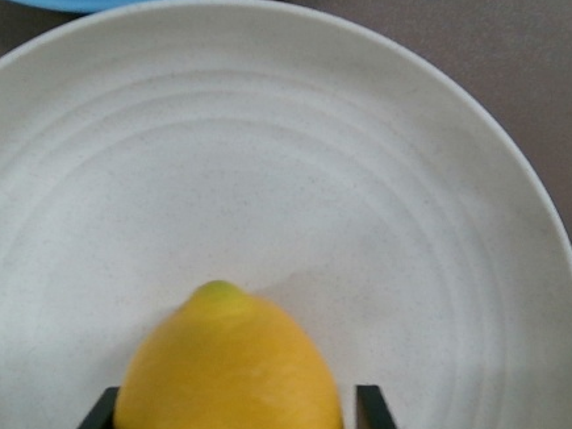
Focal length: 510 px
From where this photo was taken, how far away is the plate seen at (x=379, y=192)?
16.5 cm
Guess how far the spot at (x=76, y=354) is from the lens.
16.6 cm
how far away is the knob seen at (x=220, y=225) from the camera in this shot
I don't see the knob anywhere in the frame.
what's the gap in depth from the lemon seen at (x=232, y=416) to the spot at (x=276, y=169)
4.8 cm
